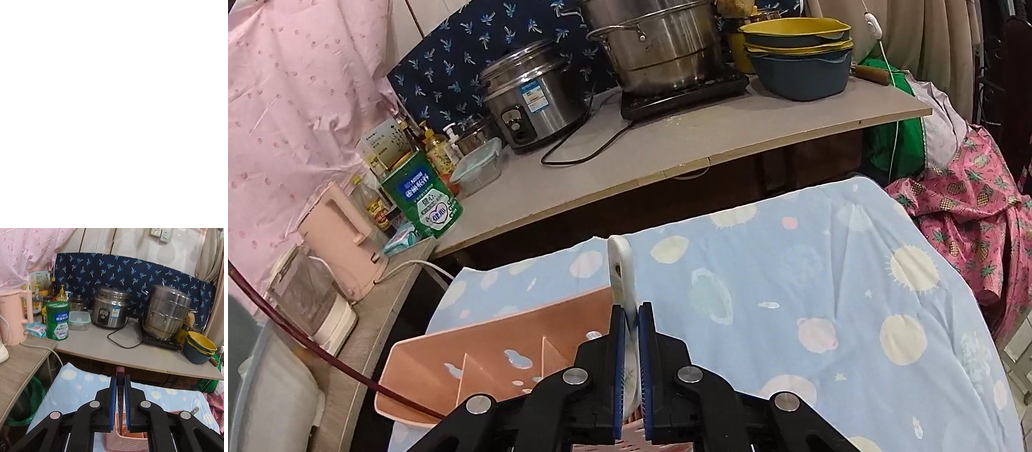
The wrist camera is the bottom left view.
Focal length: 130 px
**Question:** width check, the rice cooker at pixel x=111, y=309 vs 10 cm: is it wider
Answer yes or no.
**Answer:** yes

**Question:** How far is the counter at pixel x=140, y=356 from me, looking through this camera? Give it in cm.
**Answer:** 67.7 cm

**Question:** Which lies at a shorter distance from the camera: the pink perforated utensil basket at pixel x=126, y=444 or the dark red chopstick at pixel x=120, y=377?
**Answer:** the dark red chopstick

